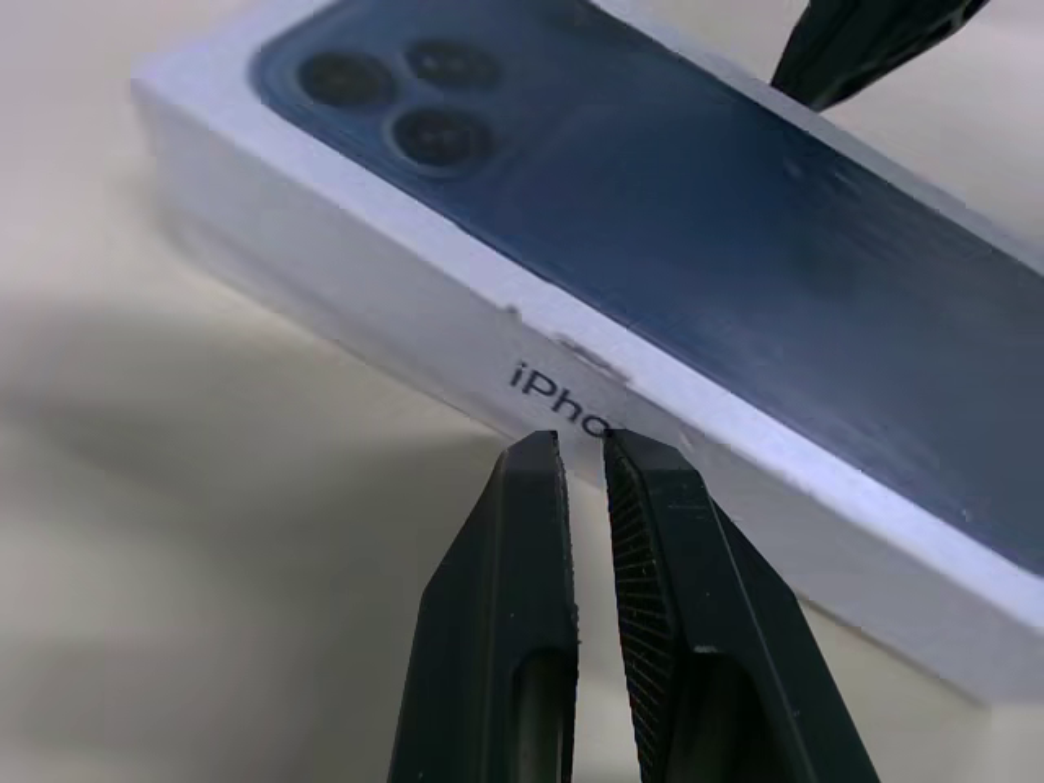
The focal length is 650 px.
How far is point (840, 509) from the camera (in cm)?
8.7
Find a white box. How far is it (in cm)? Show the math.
Location: (291, 221)
Endpoints: (167, 53), (933, 671)
Span in the image = sqrt((933 - 167)^2 + (671 - 53)^2) = 984 px
Physical span: about 15.7 cm
Depth = focal length * physical span / span in the image = 650 * 15.7 / 984 = 10.4 cm
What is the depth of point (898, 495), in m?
0.090
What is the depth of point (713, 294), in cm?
9.8
